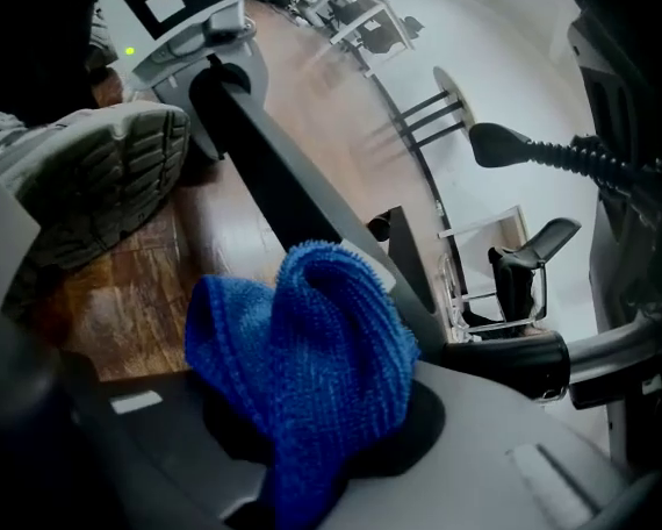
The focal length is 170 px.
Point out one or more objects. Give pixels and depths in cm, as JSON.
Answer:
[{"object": "blue cloth", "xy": [307, 362], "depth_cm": 6.0}]

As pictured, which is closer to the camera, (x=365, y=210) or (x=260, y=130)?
(x=260, y=130)

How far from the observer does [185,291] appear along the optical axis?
0.140 metres

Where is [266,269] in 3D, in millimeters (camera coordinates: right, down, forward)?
(-81, 5, 212)

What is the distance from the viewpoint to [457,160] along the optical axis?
1761 millimetres

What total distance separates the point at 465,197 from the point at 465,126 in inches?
34.22

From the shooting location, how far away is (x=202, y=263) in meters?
0.158

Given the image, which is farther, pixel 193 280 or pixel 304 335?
pixel 193 280

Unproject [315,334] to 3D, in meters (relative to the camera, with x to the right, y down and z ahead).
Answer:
(-0.006, 0.026, 0.064)

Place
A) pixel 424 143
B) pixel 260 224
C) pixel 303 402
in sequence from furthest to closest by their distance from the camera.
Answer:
pixel 424 143
pixel 260 224
pixel 303 402

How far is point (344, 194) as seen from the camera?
1.286 ft

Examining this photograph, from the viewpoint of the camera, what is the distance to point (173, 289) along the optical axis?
0.132 m

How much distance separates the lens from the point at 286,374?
57 mm

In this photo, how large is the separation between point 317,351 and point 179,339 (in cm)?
15.4

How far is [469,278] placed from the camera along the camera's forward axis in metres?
2.037

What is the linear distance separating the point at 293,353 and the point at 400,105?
2.903 m

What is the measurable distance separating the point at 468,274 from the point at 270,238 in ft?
8.744

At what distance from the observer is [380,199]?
560 mm
